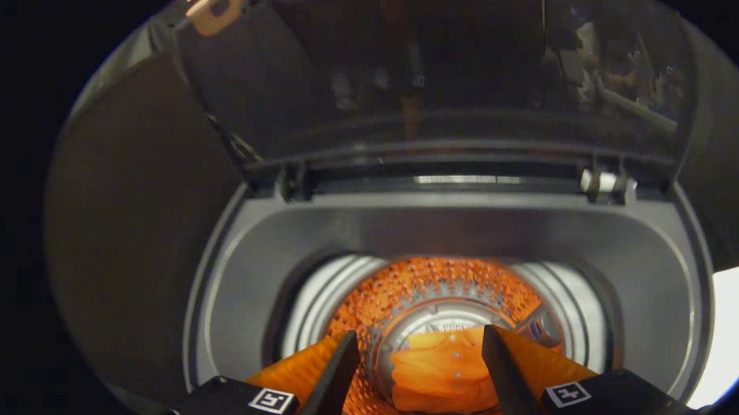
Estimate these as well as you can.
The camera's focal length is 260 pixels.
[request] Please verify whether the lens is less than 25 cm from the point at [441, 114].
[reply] yep
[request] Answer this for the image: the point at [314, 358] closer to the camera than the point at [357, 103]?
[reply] yep
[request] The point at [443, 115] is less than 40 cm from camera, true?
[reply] yep
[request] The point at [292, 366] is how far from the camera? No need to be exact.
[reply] 10 cm
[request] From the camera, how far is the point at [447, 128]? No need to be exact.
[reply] 20 cm
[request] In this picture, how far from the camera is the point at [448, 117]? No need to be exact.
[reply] 20 cm
